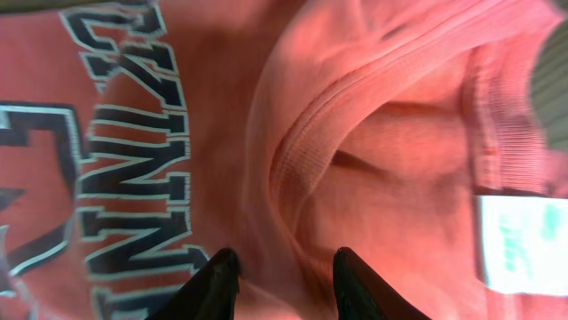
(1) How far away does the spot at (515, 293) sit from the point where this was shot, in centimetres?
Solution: 10.2 cm
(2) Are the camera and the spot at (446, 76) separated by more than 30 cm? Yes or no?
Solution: no
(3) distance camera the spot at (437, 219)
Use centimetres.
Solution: 10.8 cm
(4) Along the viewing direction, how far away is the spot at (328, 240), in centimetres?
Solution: 10.8 cm
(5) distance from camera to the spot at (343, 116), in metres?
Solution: 0.111 m
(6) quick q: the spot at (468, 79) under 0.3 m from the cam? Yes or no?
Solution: yes
